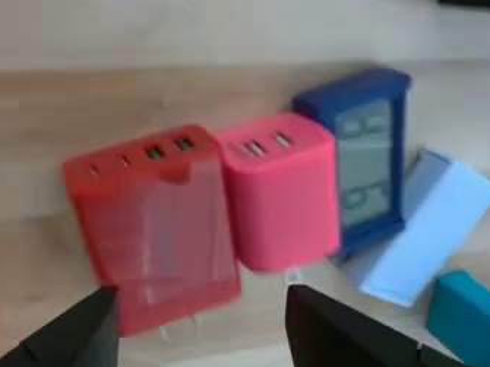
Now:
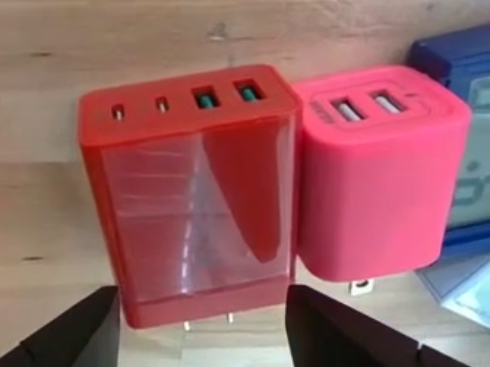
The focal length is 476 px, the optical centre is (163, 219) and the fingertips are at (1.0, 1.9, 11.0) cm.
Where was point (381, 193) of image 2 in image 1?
[287, 202]
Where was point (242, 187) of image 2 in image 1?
[189, 213]
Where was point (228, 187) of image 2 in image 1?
[179, 214]
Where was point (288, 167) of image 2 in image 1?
[220, 193]
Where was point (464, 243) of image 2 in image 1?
[364, 237]
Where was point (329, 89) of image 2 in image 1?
[240, 135]
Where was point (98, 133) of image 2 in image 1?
[81, 185]
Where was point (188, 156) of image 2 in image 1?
[148, 194]
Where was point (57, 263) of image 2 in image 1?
[48, 300]
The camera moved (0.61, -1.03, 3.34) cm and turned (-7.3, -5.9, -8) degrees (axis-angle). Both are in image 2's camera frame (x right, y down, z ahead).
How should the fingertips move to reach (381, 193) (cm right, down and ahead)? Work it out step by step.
Same point in image 1: (287, 202)
Lens distortion: small
Without the rotation = (287, 202) rotated by (7.3, 5.9, 8) degrees = (348, 161)
Disparity in x = 348 - 381 = -33 px
Pixels from centre = 348 - 163 = 185 px
Depth = (focal length * move right - pixels from centre * move ahead) / disparity = (476 * 0.61 - 185 * 3.34) / (-33) = (290.36 - 617.9) / (-33) = -327.54 / (-33) = 9.9 cm
Right of the camera = (x - centre x) * depth / focal length = (381 - 163) * 9.9 / 476 = 4.5 cm
Down from the camera = (y - centre y) * depth / focal length = (193 - 219) * 9.9 / 476 = -0.5 cm
From the fingertips = (right, down, depth) - fingertips = (4.5, -0.5, 9.9) - (1.0, 1.9, 11.0) = (3.5, -2.4, -1.1) cm
Between the fingers? no
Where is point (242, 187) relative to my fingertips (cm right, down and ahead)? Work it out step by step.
Same point in image 1: (189, 213)
Lens distortion: small
Without the rotation = (189, 213) rotated by (7.3, 5.9, 8) degrees = (244, 159)
Disparity in y = 159 - 187 = -28 px
Pixels from centre = 159 - 219 = -60 px
Depth = (focal length * move down - pixels from centre * move ahead) / disparity = (476 * (-1.03) - (-60) * 3.34) / (-28) = (-490.28 - (-200.4)) / (-28) = -289.88 / (-28) = 10.4 cm
Right of the camera = (x - centre x) * depth / focal length = (242 - 163) * 10.4 / 476 = 1.7 cm
Down from the camera = (y - centre y) * depth / focal length = (187 - 219) * 10.4 / 476 = -0.7 cm
From the fingertips = (right, down, depth) - fingertips = (1.7, -0.7, 10.4) - (1.0, 1.9, 11.0) = (0.7, -2.6, -0.6) cm
Between the fingers? no
